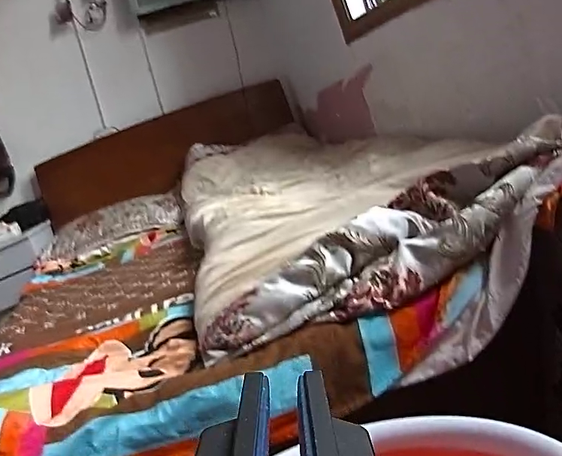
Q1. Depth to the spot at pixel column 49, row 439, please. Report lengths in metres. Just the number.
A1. 0.526

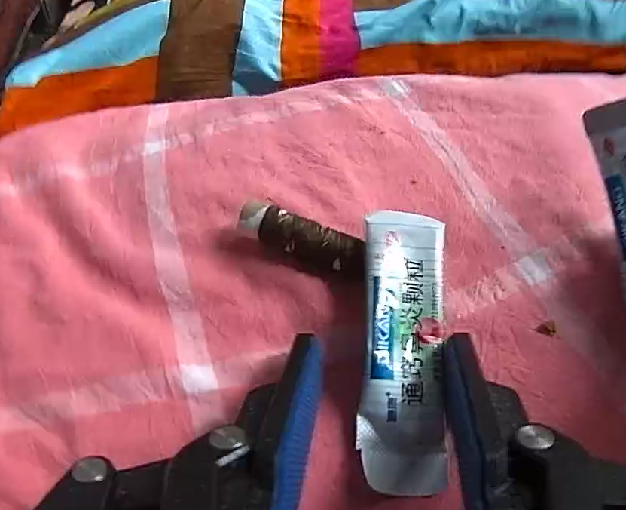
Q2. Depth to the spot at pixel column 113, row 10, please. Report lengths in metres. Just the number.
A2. 0.383

